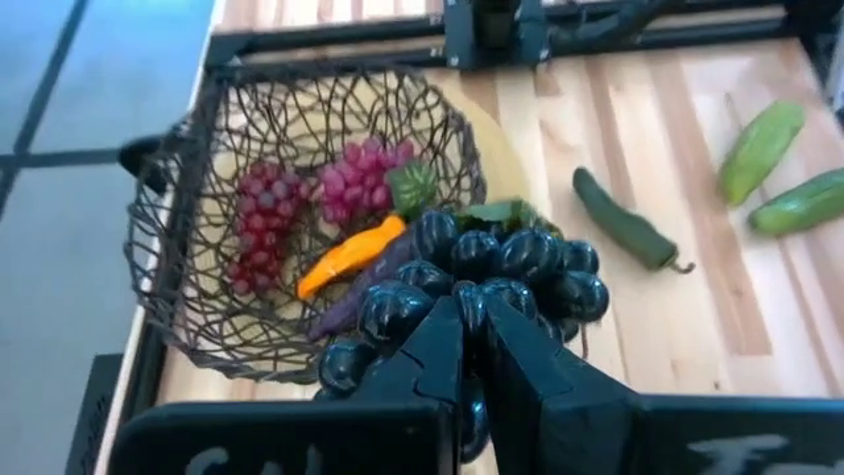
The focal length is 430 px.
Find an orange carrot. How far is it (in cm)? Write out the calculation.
Pixel: (351, 257)
Edges: (296, 286), (405, 225)
Size in pixels = sqrt((405 - 296)**2 + (286 - 225)**2) = 125 px
True size ~ 12.2 cm
Distance = focal length * true size / size in pixels = 430 * 12.2 / 125 = 42.0 cm
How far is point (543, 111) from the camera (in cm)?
50.2
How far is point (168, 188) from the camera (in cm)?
47.6
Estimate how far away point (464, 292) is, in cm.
10.6
